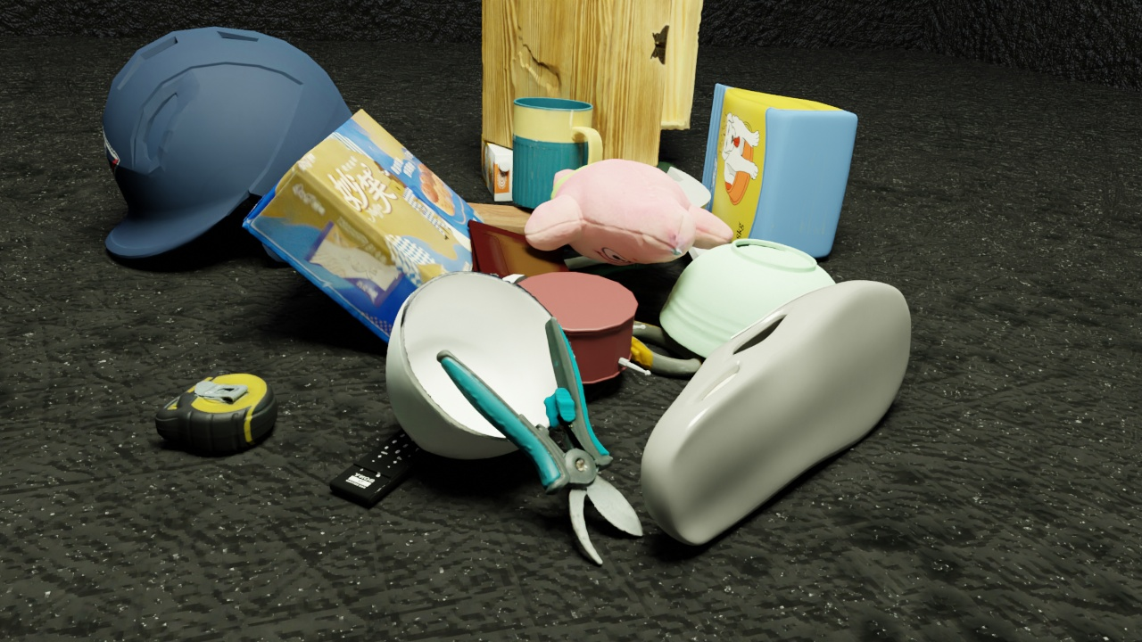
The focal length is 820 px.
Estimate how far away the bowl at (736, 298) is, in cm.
65.2
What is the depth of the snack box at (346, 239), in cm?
68.1
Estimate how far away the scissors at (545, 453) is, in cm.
45.4
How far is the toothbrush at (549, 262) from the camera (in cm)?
79.3
